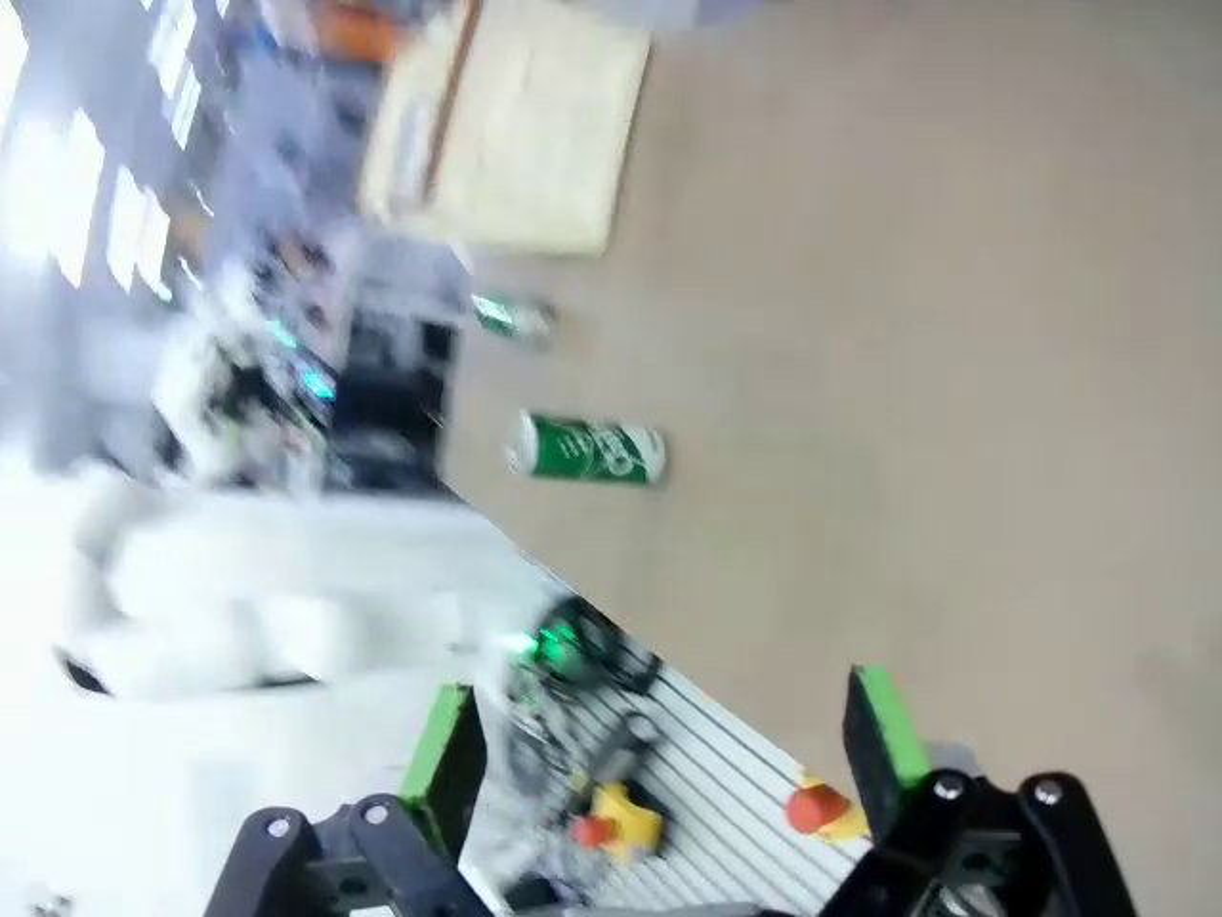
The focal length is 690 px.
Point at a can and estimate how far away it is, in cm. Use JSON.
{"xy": [548, 447], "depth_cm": 54.2}
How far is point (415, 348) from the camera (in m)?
3.61
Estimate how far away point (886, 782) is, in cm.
10.1
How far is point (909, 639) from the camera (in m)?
0.38
